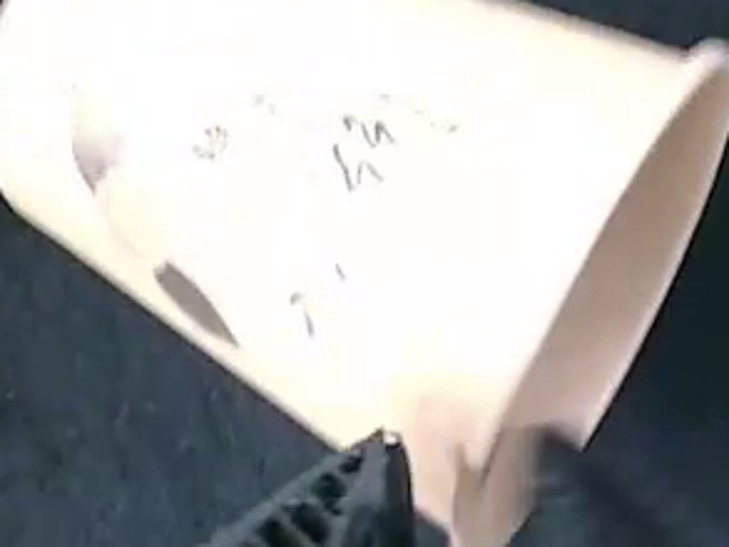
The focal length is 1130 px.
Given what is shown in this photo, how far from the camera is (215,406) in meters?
0.198

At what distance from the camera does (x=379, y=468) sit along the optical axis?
0.394ft

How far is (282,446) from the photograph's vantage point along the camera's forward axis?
0.639ft

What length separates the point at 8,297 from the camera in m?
0.208

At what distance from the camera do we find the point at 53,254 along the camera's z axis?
0.682 ft

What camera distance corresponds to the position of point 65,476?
20.1 centimetres

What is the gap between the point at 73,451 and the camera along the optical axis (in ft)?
0.661

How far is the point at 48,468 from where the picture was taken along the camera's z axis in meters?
0.202

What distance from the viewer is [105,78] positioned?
0.522ft
